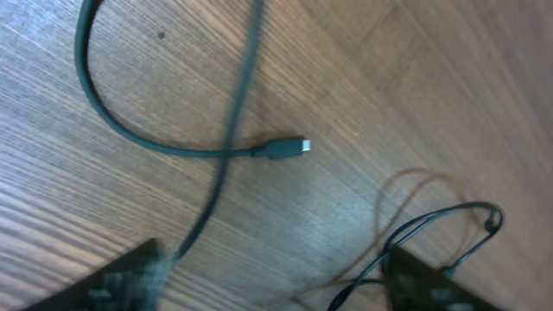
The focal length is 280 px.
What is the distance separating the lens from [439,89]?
0.217m

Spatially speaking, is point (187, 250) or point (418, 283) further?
point (187, 250)

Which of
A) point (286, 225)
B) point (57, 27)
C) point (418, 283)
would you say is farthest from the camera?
point (286, 225)

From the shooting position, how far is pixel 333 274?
0.219 m

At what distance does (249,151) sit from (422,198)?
0.158 m

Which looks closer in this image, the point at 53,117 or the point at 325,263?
the point at 53,117

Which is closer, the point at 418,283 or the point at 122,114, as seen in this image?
the point at 418,283

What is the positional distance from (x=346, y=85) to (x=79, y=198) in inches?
6.71

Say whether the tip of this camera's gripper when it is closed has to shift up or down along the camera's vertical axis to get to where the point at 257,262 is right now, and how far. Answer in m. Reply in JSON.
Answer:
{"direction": "down", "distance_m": 0.039}

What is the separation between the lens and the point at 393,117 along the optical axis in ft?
0.677

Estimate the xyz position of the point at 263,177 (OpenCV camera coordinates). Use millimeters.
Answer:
(-8, 14, 180)

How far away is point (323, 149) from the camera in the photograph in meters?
0.191

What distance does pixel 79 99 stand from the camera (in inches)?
5.37

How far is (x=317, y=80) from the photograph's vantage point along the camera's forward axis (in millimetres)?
179

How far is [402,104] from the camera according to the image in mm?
207

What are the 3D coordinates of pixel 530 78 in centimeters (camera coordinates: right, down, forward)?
(23.0, -7.1, 25.2)

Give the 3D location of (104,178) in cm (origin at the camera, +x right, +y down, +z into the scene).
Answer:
(-9.2, 1.2, 14.8)

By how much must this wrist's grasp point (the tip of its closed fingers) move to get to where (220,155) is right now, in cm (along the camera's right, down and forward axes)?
(-3.3, -3.4, 7.2)

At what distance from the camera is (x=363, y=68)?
18.9 centimetres

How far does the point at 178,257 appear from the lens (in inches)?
6.76

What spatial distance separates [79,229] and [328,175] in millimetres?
153

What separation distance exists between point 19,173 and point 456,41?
0.290 meters

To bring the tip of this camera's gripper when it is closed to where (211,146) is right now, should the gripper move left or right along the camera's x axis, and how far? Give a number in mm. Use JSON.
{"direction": "left", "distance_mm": 38}

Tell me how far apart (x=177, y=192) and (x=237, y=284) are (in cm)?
7.8

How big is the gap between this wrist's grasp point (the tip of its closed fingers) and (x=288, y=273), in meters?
0.120

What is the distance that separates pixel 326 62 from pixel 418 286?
14.2 centimetres

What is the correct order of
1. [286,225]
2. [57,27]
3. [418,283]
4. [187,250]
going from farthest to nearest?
[286,225] → [187,250] → [57,27] → [418,283]
